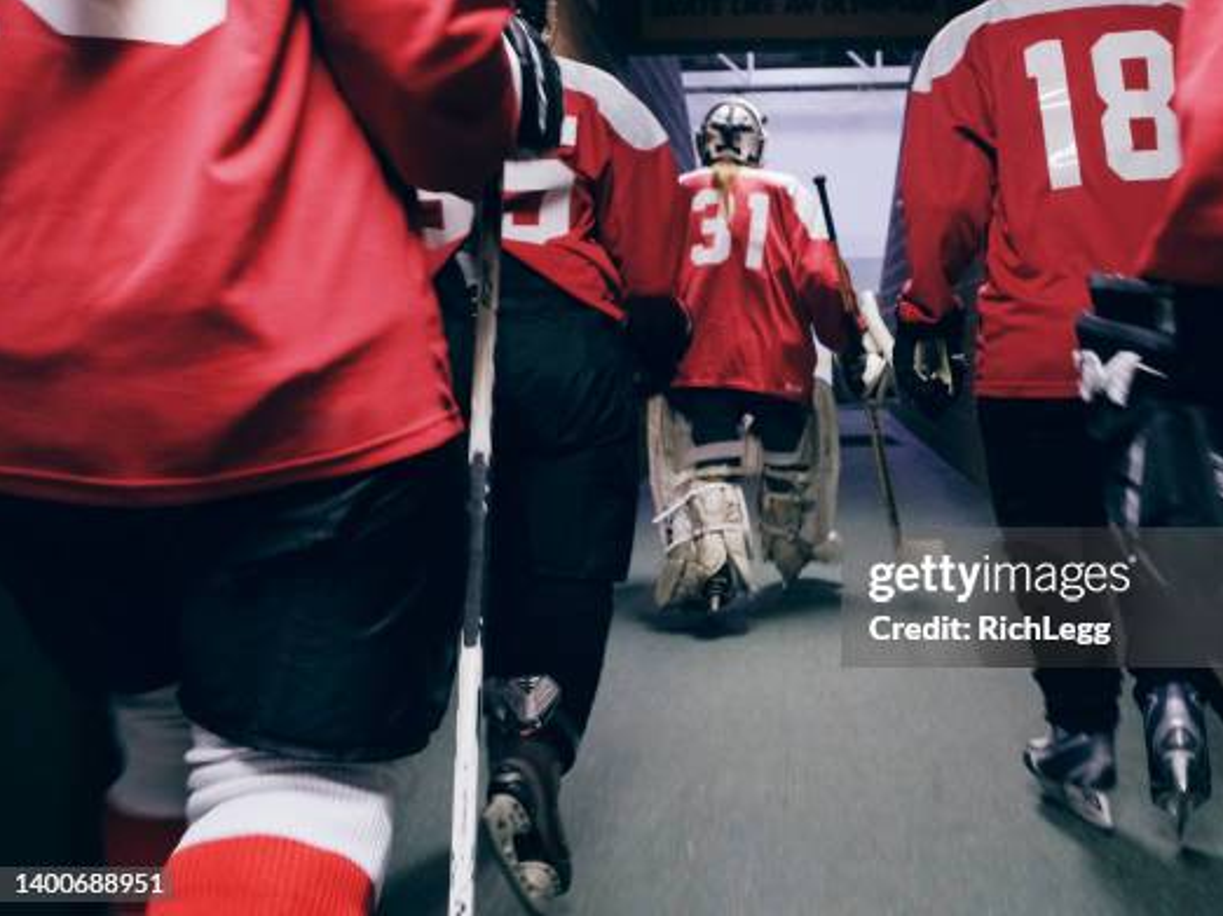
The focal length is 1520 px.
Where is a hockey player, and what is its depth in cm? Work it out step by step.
Position in the image: (568, 439)
Endpoints: (518, 896), (610, 80)
Size in the image = sqrt((610 - 518)^2 + (896 - 80)^2) = 821 px
True size: about 155.5 cm
Depth = focal length * true size / size in the image = 1520 * 155.5 / 821 = 287.9 cm
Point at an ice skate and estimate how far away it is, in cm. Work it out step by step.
Position in the image: (1177, 750)
Endpoints: (1170, 682), (1184, 837)
Size in the image = sqrt((1184 - 1170)^2 + (837 - 682)^2) = 156 px
True size: about 28.4 cm
Depth = focal length * true size / size in the image = 1520 * 28.4 / 156 = 276.7 cm
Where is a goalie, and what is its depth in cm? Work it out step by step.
Position in the image: (753, 376)
Endpoints: (725, 610), (762, 118)
Size in the image = sqrt((762 - 725)^2 + (610 - 118)^2) = 493 px
True size: about 156.9 cm
Depth = focal length * true size / size in the image = 1520 * 156.9 / 493 = 483.7 cm
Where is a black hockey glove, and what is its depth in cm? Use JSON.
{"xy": [1196, 411], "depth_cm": 174.3}
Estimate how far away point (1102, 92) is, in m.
2.86
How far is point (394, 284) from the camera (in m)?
1.78
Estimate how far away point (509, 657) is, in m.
2.81
